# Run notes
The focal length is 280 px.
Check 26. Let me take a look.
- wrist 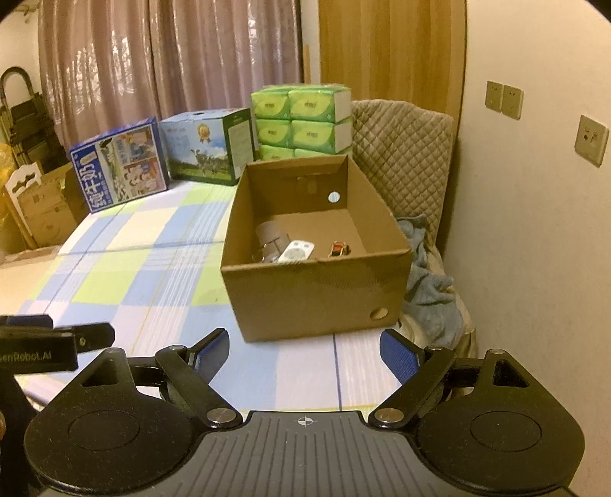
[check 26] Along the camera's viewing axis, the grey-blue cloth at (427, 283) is 0.78m out.
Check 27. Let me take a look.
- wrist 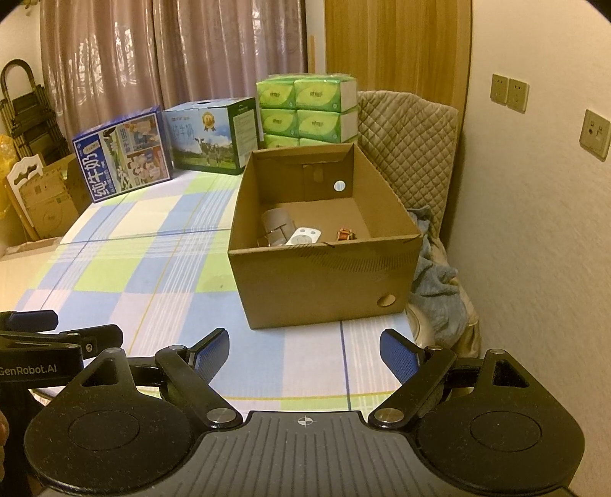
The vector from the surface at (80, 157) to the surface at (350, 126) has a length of 0.76m.
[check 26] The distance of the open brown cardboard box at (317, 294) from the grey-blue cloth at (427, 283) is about 0.57m.
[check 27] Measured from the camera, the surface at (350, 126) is 0.65m away.
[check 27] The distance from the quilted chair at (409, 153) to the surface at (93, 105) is 1.93m.
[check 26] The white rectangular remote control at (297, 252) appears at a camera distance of 0.44m.
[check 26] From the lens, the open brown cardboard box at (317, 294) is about 0.32m away.
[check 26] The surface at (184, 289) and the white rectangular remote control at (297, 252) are 0.20m apart.
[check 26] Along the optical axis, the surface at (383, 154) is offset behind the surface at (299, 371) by 0.50m.
